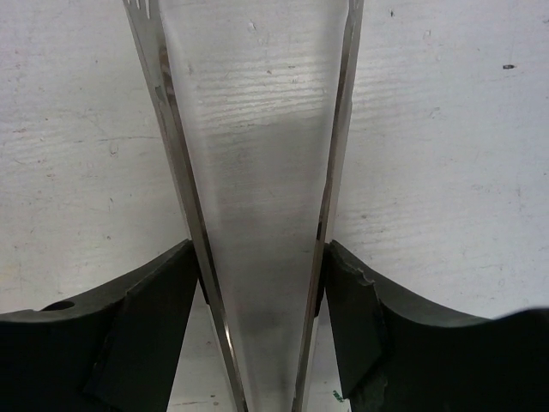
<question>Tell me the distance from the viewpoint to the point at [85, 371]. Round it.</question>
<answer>6 centimeters</answer>
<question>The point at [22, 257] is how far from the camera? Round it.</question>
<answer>15 centimeters</answer>
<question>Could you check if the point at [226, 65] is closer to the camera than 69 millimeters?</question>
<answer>No</answer>
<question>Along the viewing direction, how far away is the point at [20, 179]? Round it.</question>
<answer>15 centimeters</answer>
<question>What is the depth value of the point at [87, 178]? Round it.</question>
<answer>15 centimeters</answer>
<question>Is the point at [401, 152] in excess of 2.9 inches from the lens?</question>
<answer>Yes</answer>
